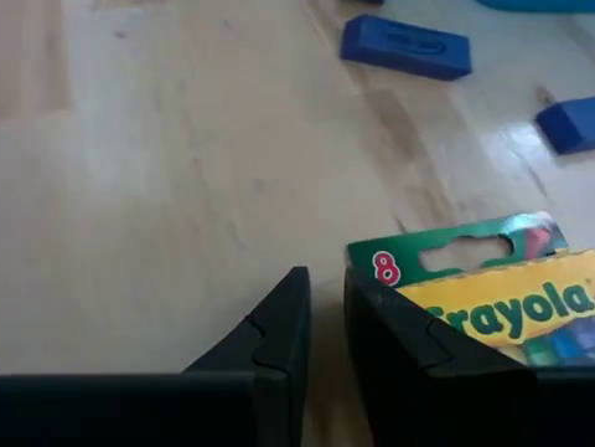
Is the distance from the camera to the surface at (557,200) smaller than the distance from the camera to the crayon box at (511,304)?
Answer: nope
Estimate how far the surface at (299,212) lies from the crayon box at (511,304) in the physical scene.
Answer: The estimated distance from the surface at (299,212) to the crayon box at (511,304) is 5.8 centimetres.
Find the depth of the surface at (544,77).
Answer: The surface at (544,77) sits 15.3 centimetres from the camera.
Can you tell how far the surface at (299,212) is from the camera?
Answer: Measured from the camera, the surface at (299,212) is 11.2 centimetres away.
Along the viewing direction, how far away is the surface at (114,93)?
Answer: The distance from the camera to the surface at (114,93) is 12.2 centimetres.
